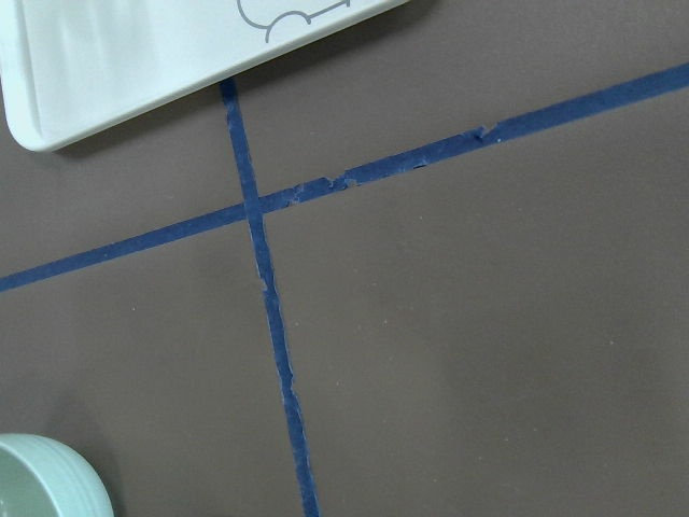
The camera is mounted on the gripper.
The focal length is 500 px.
Operator: How far back from the lens is the surface at <416, 186> (cm)? Digits only.
Robot: 25.3
Operator: Camera-wise, the surface at <673, 222> or the surface at <282, 211>, which is closer?
Robot: surface at <673, 222>
Operator: I'd like the distance from the camera to the surface at <87, 123>. Measure in cm. Digits only.
Robot: 32.5
Operator: Estimate, in the real 3D scene, the distance from the surface at <195, 320> to the surface at <144, 221>. Measure in cm. Digits only.
Robot: 7.2
Operator: distance from the surface at <416, 186> to the surface at <282, 211> (cm)? Digits only.
Robot: 7.7
Operator: Report the depth value at the surface at <262, 316>. Measure in cm. Digits only.
Robot: 28.5
